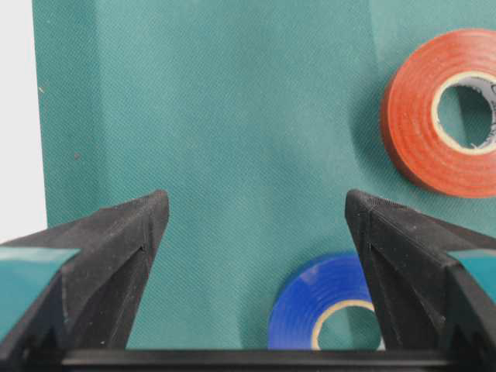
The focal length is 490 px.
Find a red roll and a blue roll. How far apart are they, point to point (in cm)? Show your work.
Red roll: at (459, 57), depth ≈ 21.2 cm
Blue roll: at (329, 284), depth ≈ 21.1 cm
Gap across the image ≈ 11.3 cm
Depth gap = 21.2 - 21.1 = 0.1 cm
Distance = sqrt(gap across the image^2 + depth gap^2) = sqrt(11.3^2 + 0.1^2) = 11.3 cm
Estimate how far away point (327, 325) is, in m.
0.226
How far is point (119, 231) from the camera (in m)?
0.125
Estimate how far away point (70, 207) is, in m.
0.234
